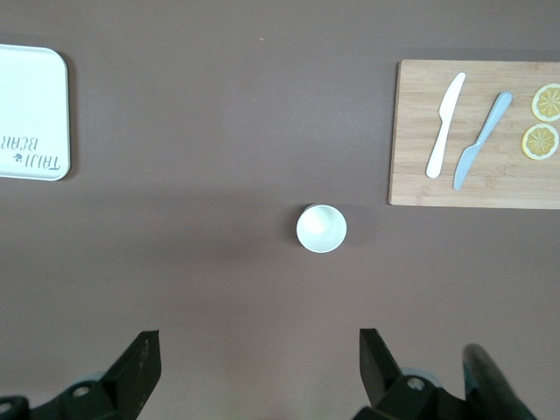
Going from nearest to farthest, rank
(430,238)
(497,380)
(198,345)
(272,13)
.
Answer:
(497,380), (272,13), (430,238), (198,345)

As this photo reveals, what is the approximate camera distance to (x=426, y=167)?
575mm

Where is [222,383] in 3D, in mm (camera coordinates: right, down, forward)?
(-117, 341, 666)

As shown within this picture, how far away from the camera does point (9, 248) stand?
0.627m

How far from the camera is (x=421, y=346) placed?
644 mm

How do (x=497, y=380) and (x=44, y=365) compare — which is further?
(x=44, y=365)

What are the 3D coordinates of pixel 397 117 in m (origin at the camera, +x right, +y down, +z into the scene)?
(0.194, -0.157, 0.565)

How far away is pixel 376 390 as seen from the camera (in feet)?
0.399

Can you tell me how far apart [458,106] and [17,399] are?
632 millimetres

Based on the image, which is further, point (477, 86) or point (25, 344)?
point (25, 344)

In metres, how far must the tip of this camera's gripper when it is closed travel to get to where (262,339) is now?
0.520

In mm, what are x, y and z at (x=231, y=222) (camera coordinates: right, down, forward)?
(-91, 20, 611)

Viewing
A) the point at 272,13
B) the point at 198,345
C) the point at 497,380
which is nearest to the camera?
the point at 497,380

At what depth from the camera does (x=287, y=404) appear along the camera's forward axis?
2.201 feet

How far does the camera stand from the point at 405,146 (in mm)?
571

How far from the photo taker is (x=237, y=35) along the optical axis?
1.826 ft

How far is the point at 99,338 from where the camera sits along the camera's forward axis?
25.76 inches

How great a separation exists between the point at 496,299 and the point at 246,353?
48.3 centimetres

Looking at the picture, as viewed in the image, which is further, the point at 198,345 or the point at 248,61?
the point at 198,345

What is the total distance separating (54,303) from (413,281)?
68.1 cm

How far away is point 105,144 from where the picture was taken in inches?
23.29

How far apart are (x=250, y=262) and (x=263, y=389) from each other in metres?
0.265

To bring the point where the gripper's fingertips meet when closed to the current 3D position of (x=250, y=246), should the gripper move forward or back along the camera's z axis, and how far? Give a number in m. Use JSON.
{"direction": "forward", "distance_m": 0.454}

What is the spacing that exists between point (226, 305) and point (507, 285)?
52.3 cm

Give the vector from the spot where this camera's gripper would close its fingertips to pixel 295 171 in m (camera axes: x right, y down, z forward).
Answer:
(0.034, -0.130, 0.430)

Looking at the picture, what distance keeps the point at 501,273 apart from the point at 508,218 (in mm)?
103

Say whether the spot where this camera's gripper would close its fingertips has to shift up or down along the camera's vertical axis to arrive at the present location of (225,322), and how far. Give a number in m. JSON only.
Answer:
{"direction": "down", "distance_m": 0.152}
